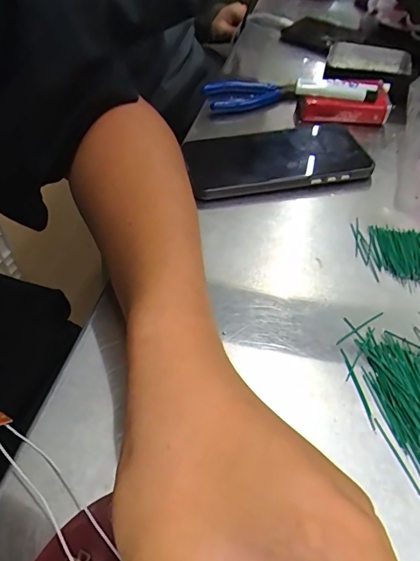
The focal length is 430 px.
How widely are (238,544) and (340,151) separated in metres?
0.340

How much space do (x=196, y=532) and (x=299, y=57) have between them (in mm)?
583

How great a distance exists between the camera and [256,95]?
1.604ft

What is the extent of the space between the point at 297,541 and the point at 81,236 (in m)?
0.841

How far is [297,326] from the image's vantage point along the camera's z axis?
0.278 metres

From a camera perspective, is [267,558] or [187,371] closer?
[267,558]

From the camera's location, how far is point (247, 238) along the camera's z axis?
1.074ft

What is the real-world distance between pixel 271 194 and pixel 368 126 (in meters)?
0.162

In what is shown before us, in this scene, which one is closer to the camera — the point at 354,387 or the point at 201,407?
the point at 201,407

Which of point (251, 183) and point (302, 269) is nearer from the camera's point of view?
point (302, 269)

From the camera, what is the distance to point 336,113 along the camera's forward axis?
433 mm

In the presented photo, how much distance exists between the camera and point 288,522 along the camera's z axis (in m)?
0.133

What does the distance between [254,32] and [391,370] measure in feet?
2.019

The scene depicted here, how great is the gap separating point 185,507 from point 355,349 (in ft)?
0.552

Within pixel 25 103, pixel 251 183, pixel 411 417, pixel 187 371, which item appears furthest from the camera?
pixel 251 183

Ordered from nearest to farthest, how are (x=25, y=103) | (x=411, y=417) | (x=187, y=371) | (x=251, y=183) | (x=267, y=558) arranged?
(x=267, y=558) → (x=187, y=371) → (x=411, y=417) → (x=25, y=103) → (x=251, y=183)

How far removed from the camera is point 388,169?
399 mm

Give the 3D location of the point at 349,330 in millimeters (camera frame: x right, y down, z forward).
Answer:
(90, 32, 276)

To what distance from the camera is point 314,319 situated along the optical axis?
282mm

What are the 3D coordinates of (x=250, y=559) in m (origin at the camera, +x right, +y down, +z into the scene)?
(0.013, 0.088, 0.135)

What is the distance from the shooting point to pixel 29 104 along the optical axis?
0.275 m

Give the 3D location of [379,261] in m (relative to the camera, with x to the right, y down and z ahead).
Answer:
(0.125, -0.014, 0.316)

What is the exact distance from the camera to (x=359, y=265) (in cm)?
31.8
